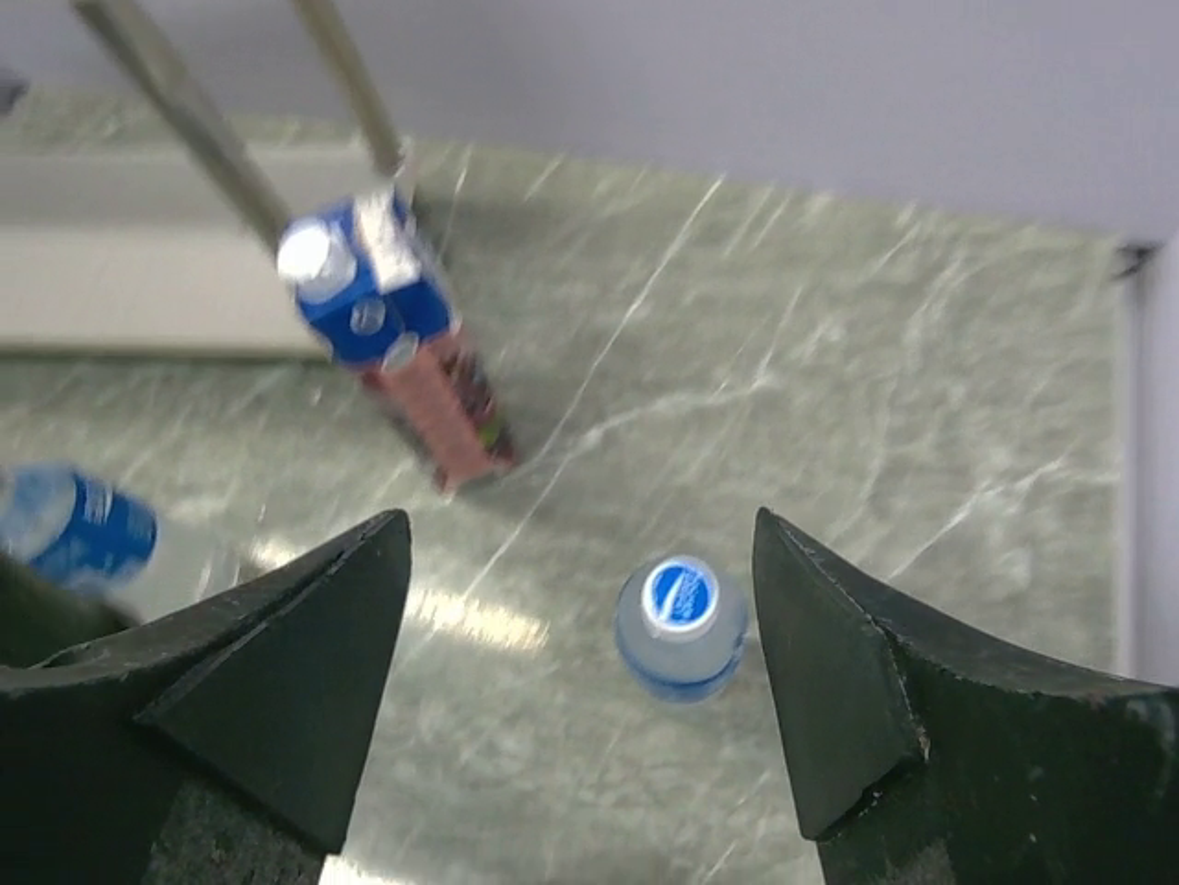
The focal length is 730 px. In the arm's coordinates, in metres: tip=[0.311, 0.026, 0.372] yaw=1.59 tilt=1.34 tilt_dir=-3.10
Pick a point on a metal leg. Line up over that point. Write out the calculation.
Metal leg: pixel (144, 47)
Going straight down, the gripper lands at: (638, 675)
Error right in the image ≈ -0.212 m
Error up in the image ≈ 0.254 m
Image right, in the arm's axes = (cos(yaw), sin(yaw)) = (cos(1.59), sin(1.59)) = (-0.019, 1.000)
Image up, in the arm's axes = (-sin(yaw), cos(yaw)) = (-1.000, -0.019)
Move = error right · image right + error up · image up = -0.212 · (-0.019, 1.000) + 0.254 · (-1.000, -0.019) = (-0.250, -0.217) m
New position = tip + move = (0.311, 0.026) + (-0.250, -0.217) = (0.061, -0.191) m
Distance to move = √((-0.250)² + (-0.217)²) = 0.331 m
Lined up already (within 0.02 m)? 0.331 ≥ 0.02, so no
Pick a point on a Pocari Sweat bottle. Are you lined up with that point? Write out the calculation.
Pocari Sweat bottle: pixel (682, 618)
Going straight down, the gripper lands at: (638, 675)
Error right in the image ≈ 0.021 m
Error up in the image ≈ 0.015 m
Image right, in the arm's axes = (cos(yaw), sin(yaw)) = (cos(1.59), sin(1.59)) = (-0.019, 1.000)
Image up, in the arm's axes = (-sin(yaw), cos(yaw)) = (-1.000, -0.019)
Move = error right · image right + error up · image up = 0.021 · (-0.019, 1.000) + 0.015 · (-1.000, -0.019) = (-0.015, 0.021) m
New position = tip + move = (0.311, 0.026) + (-0.015, 0.021) = (0.296, 0.047) m
Distance to move = √((-0.015)² + 0.021²) = 0.026 m
Lined up (within 0.02 m)? 0.026 ≥ 0.02, so no
